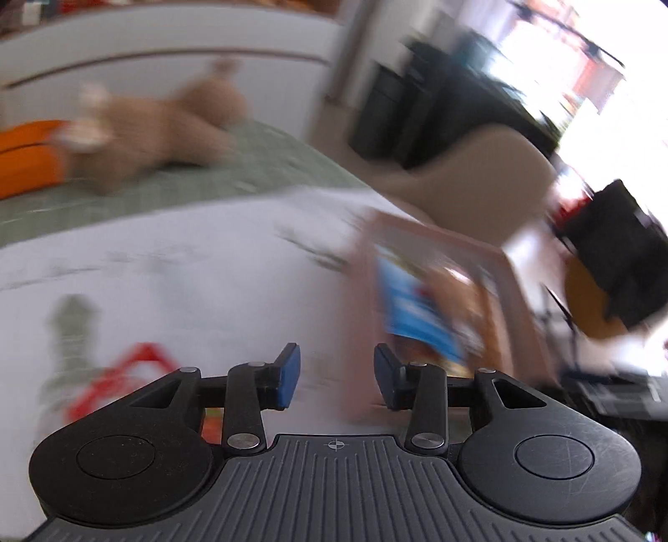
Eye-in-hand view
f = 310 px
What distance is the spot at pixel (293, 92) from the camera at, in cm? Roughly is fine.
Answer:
114 cm
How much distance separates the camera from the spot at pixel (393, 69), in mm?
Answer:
1800 mm
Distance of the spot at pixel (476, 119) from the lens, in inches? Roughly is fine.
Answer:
69 in
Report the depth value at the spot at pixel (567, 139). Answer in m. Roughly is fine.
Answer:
1.34 m
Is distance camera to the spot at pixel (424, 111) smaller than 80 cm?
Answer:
Nope
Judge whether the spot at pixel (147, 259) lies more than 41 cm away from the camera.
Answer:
Nope
